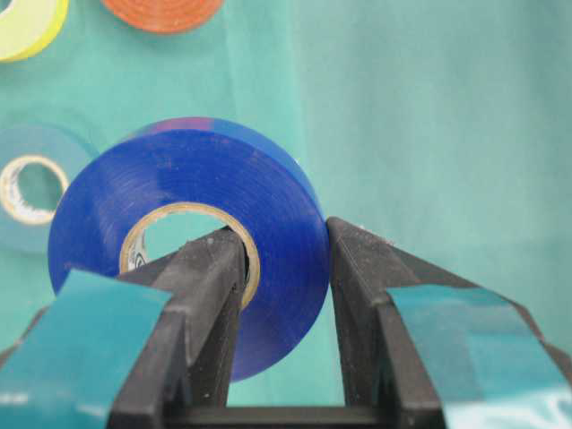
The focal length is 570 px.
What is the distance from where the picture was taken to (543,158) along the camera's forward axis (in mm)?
361

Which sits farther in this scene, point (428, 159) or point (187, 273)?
point (428, 159)

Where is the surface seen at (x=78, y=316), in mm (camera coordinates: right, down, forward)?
(-28, 14, 78)

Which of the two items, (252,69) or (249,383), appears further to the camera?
(249,383)

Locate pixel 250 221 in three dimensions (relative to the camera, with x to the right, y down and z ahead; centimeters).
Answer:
(-0.9, 0.2, 14.6)

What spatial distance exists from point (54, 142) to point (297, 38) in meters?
0.15

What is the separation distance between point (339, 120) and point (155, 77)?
11.1cm

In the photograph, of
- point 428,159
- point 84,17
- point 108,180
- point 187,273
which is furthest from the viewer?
point 428,159

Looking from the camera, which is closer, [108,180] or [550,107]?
[108,180]

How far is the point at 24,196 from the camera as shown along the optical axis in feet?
1.07

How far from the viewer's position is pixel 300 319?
156mm

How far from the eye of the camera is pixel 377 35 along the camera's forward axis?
0.34m

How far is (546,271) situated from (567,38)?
5.81 inches

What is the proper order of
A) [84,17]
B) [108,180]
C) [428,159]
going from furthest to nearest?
[428,159], [84,17], [108,180]

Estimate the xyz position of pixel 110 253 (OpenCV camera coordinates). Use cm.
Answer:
(-4.6, 1.0, 14.9)

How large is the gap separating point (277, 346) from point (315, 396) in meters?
0.23

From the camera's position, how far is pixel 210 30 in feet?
1.06

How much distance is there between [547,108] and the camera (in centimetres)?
35.5

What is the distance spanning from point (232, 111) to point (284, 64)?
0.135ft

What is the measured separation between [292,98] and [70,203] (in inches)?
8.36

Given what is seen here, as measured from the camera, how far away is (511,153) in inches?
14.10

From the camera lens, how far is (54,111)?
32.4 cm

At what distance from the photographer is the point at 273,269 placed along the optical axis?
0.15 metres
